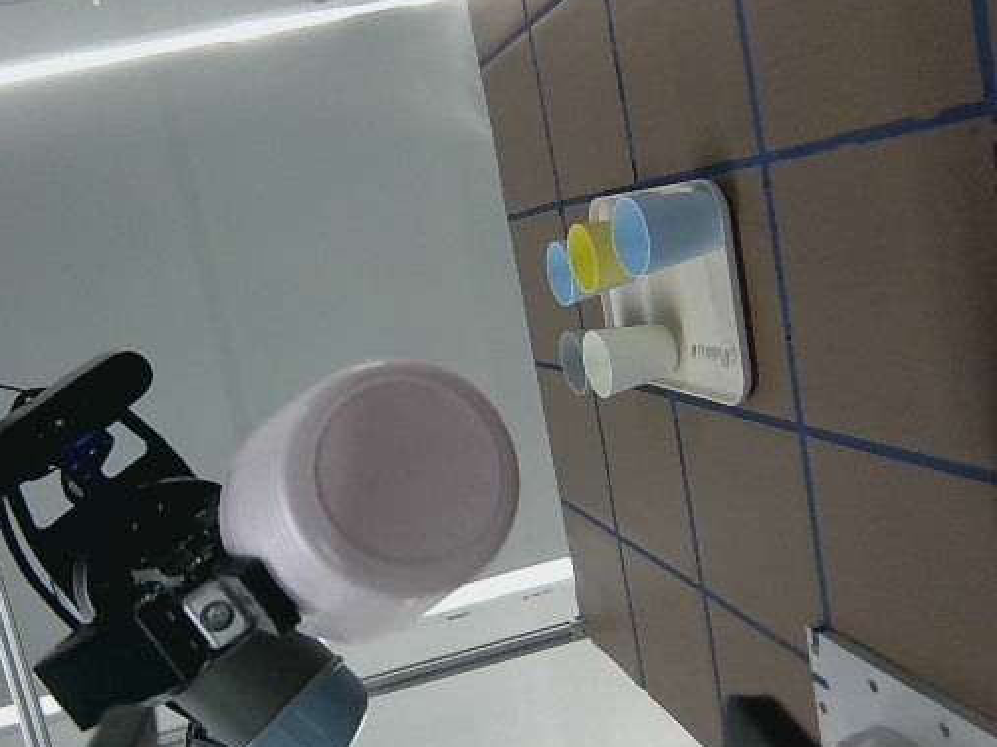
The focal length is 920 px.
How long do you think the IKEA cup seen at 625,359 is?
About 3.9 inches.
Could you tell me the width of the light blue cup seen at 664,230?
About 3.7 inches.
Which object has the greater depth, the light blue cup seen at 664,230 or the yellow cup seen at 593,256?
The yellow cup.
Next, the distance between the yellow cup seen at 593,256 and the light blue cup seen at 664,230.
About 5.5 inches.
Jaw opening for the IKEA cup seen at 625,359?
About 2.6 inches.
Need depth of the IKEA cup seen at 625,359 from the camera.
About 39.3 inches.
